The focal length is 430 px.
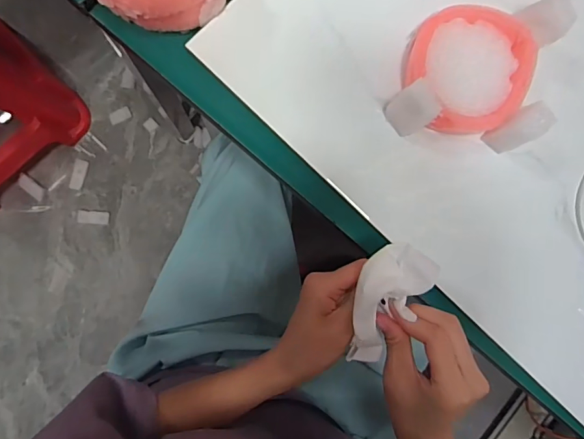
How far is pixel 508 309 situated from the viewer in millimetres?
362

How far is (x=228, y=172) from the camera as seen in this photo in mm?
515

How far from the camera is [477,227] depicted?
36.2 cm

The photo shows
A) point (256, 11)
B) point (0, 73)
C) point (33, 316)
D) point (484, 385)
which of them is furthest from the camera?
point (33, 316)

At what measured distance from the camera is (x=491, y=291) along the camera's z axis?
36.2 centimetres

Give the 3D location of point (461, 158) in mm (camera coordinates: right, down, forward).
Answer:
(143, -51, 361)

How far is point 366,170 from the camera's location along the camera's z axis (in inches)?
14.32

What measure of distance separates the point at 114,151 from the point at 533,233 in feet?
3.222

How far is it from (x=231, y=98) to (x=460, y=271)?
24.0 centimetres

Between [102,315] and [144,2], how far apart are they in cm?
92.2

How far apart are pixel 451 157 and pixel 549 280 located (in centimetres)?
13.6

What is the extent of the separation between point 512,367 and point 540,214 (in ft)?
0.439

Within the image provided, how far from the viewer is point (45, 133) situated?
0.977 meters

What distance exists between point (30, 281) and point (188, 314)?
74.6cm

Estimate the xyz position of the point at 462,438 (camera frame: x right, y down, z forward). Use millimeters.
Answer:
(451, 576, 1128)

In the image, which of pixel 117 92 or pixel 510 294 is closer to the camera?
pixel 510 294

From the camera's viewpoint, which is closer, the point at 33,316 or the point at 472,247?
the point at 472,247

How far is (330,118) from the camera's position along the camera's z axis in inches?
14.37

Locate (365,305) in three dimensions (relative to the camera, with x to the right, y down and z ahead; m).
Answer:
(0.048, 0.057, 0.284)

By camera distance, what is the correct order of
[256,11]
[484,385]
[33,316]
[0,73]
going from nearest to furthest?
1. [484,385]
2. [256,11]
3. [0,73]
4. [33,316]

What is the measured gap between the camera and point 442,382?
0.874 feet

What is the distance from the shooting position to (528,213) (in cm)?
36.8

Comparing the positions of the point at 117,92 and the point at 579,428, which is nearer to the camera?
the point at 579,428
